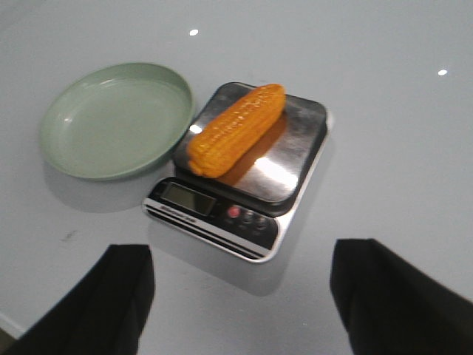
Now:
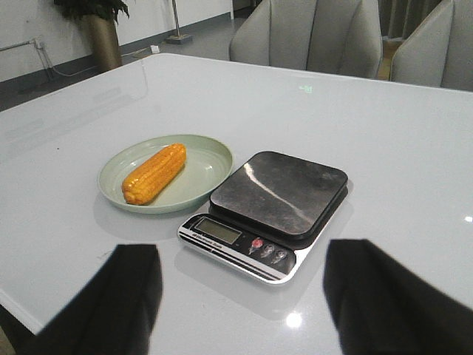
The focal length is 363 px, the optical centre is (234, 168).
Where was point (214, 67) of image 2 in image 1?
out of view
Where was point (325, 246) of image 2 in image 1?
[307, 199]
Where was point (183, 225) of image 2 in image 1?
[149, 196]
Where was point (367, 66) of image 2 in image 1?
out of view
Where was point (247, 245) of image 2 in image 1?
[223, 215]
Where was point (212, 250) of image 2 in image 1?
[185, 226]
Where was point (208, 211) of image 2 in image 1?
[173, 174]
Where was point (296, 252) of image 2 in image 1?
[278, 219]
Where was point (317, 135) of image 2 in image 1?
[288, 43]
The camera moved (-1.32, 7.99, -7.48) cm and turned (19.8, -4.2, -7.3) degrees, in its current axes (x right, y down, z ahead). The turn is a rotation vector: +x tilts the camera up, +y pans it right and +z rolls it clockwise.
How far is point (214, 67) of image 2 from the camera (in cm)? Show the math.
In image 1: out of view, so can't triangulate
Depth ≈ 102.2 cm
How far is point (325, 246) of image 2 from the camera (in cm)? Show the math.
In image 1: (307, 199)
Lens distortion: small
With the camera's turn undone = (307, 199) rotated by (-19.8, 4.2, 7.3) degrees = (331, 349)
Shift in y = 349 - 246 = 103 px
Pixels from centre = 349 - 168 = 181 px
Depth = (focal length * move down - pixels from centre * move ahead) / shift = (363 * 7.99 - 181 * (-7.48)) / 103 = (2900.37 - (-1353.88)) / 103 = 4254.25 / 103 = 41.3 cm
